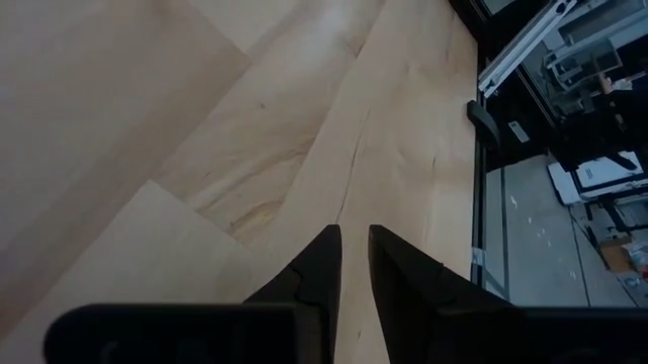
Report the depth value at the spot at <131, 284>. The distance between the lens and the spot at <131, 284> is 0.10 m.
Tell me the distance between the spot at <286, 189> and the spot at <581, 20>. The segment joining the spot at <286, 189> and the spot at <581, 20> has a length of 4.85 m.
Quick one: depth of the spot at <566, 105>? From the viewpoint of this photo, the spot at <566, 105> is 3.61 m away.
Could you check which is nearer to the camera, the spot at <577, 241> or the spot at <286, 189>? Comparing how far the spot at <577, 241> and the spot at <286, 189> are from the camera, the nearer is the spot at <286, 189>.
